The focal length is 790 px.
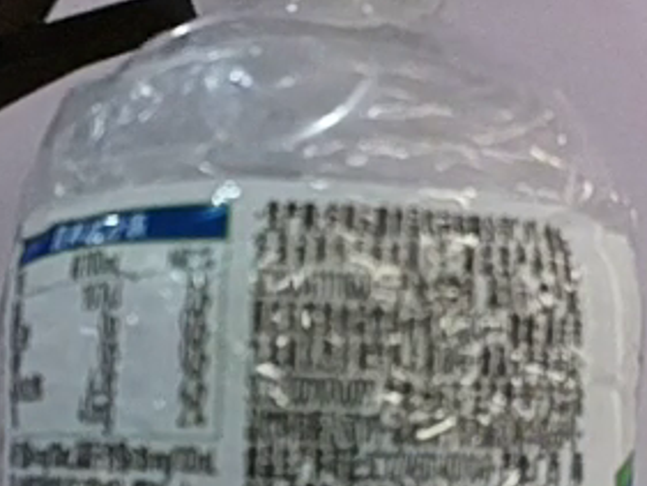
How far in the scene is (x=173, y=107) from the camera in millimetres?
60

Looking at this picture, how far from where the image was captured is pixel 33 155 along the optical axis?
66.4 centimetres

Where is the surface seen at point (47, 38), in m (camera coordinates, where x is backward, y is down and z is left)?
(-0.166, -0.047, 0.061)

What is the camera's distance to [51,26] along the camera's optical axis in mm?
166

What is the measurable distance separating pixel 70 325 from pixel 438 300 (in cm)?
2.6

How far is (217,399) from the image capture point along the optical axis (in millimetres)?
50

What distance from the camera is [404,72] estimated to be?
0.210 feet

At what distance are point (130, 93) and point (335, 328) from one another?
0.089 ft

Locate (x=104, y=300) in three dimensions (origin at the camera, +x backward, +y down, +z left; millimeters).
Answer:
(-53, 4, 15)

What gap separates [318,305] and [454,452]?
0.014 metres

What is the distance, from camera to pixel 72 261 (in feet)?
0.180

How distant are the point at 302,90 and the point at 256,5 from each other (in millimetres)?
28

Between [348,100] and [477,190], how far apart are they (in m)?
0.012

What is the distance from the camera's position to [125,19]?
0.162 meters

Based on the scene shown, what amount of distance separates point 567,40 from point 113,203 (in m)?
0.647

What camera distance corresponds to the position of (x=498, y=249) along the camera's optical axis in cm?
5.7

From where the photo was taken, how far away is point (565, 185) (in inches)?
2.48

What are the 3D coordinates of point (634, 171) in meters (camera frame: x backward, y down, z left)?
(-0.613, -0.063, -0.254)
